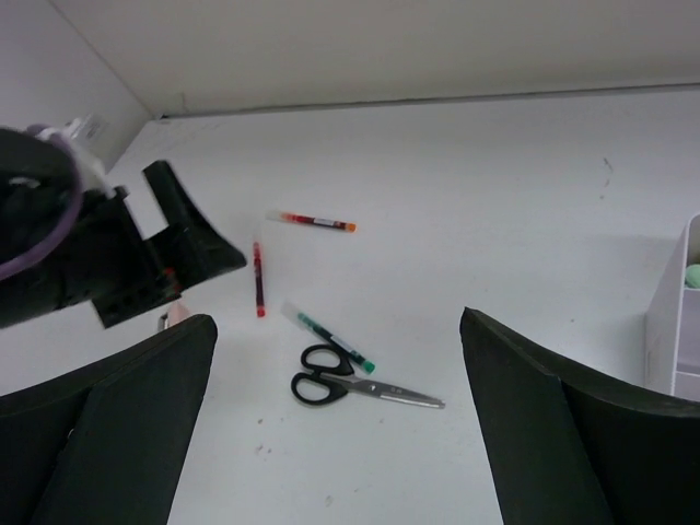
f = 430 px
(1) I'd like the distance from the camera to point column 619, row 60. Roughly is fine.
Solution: 531 millimetres
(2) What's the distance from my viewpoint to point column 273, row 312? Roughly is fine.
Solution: 518 millimetres
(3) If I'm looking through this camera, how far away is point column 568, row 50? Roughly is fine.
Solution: 541 millimetres
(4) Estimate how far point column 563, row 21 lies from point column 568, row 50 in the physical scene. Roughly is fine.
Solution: 40 millimetres
